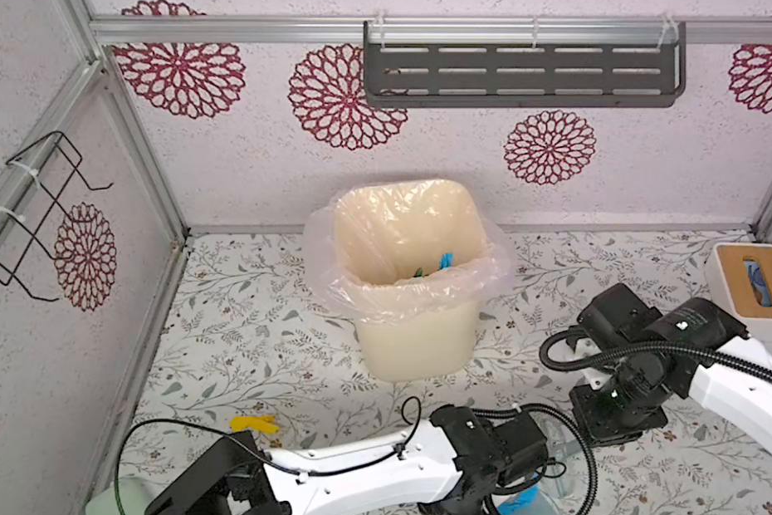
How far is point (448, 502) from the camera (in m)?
0.662
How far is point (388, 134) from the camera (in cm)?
111.3
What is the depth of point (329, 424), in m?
0.969
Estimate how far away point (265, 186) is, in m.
1.192
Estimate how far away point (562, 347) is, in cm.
106.6
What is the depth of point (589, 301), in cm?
64.8
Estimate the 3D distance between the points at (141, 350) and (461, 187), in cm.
65.4
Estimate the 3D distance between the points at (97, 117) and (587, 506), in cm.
96.0
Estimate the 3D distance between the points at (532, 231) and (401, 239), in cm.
38.8
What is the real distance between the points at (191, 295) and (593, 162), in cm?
79.1
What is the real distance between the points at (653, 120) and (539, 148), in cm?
20.6
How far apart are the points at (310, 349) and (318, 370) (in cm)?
4.6
